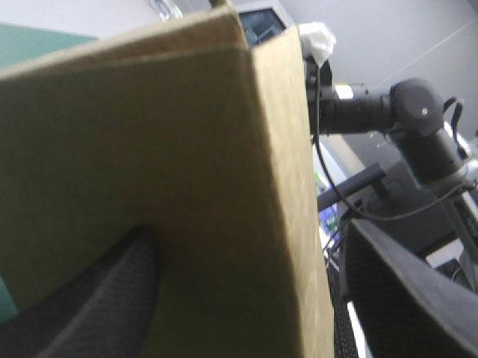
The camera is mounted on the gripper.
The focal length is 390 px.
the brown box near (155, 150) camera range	11 cm
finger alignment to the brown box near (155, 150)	left 3 cm, then up 3 cm
